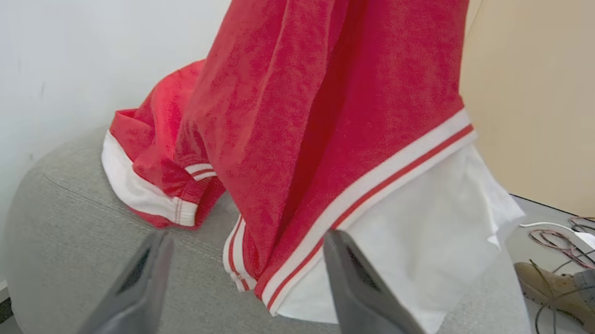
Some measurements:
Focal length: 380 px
Prompt: Estimate how far from the lens the surface at x=221, y=300 is.
Response: 0.3 m.

Prompt: Estimate how far from the lens the surface at x=31, y=46 is.
Response: 0.4 m.

Prompt: Estimate how far from the lens the surface at x=102, y=245 is.
Response: 0.3 m.

Prompt: Estimate how far from the lens the surface at x=534, y=176 is.
Response: 1.4 m.

Prompt: Estimate how far from the lens the surface at x=525, y=145 is.
Response: 1.3 m.

